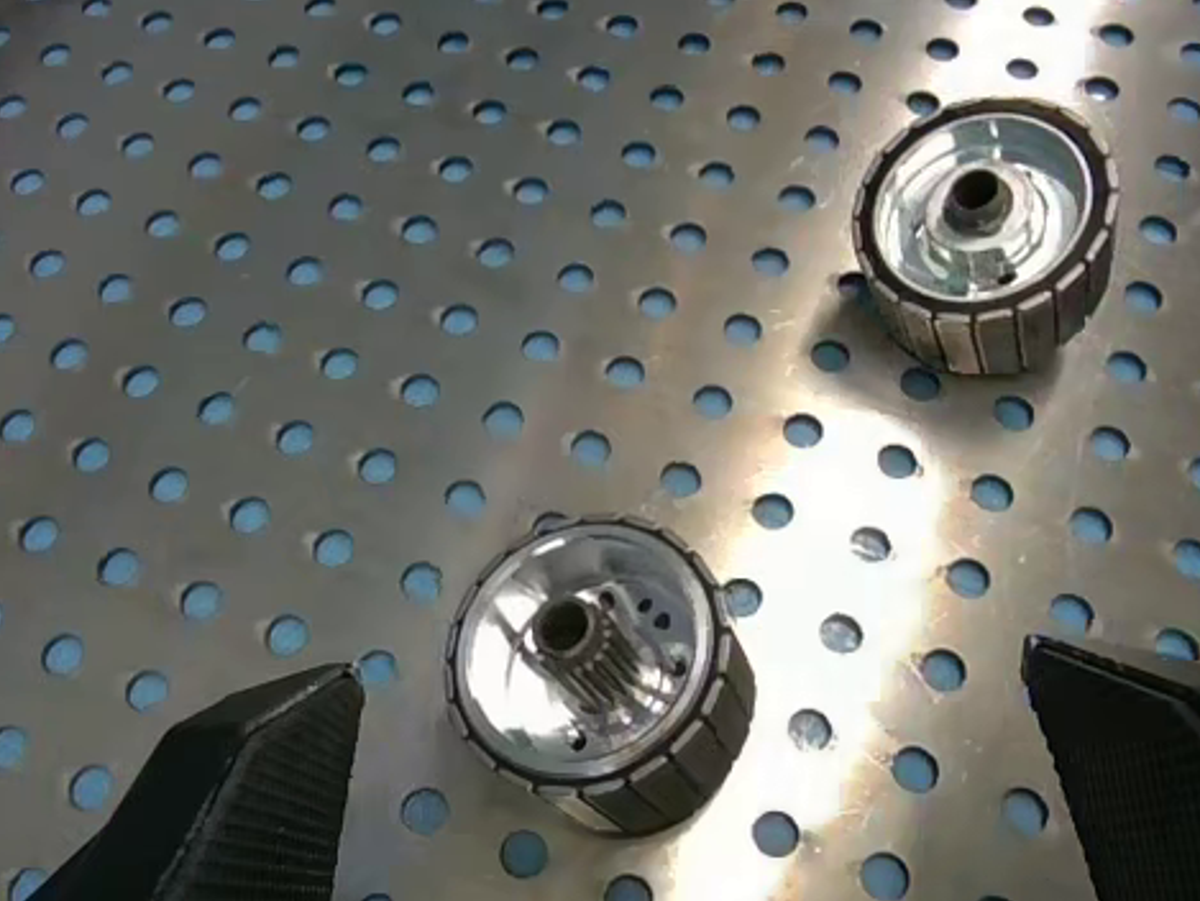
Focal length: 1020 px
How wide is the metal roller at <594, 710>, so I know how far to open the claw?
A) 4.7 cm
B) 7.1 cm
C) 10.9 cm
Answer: A
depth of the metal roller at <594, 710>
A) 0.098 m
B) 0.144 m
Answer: B
